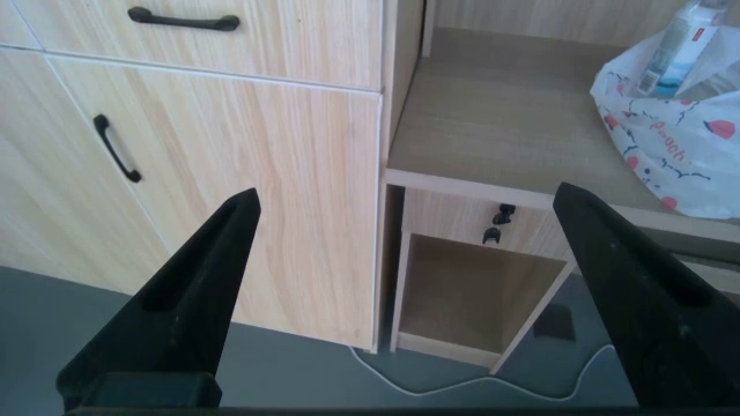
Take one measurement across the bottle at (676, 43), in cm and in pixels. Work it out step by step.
Physical span ≈ 5.2 cm
Edges: (664, 35), (697, 58)
Span in pixels = sqrt((697 - 664)^2 + (58 - 35)^2) = 40 px
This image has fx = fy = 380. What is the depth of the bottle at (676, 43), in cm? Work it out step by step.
Distance = focal length * physical span / span in pixels = 380 * 5.2 / 40 = 49.4 cm
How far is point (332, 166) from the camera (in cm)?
52.3
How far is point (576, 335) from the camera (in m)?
1.07
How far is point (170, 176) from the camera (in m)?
0.61
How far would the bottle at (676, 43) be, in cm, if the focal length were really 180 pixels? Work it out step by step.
Distance = focal length * physical span / span in pixels = 180 * 5.2 / 40 = 23.4 cm
